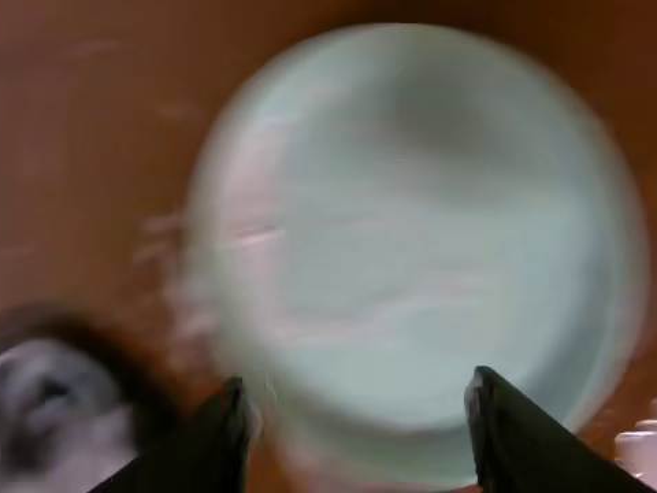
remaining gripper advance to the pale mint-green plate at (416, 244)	11.8 centimetres
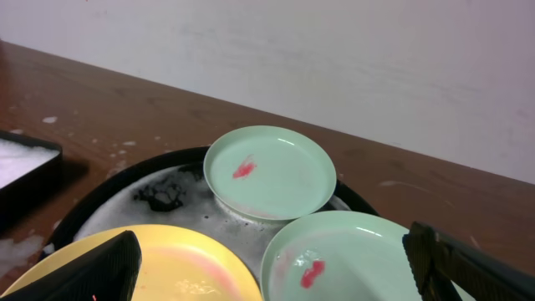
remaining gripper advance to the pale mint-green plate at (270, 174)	28.3 centimetres
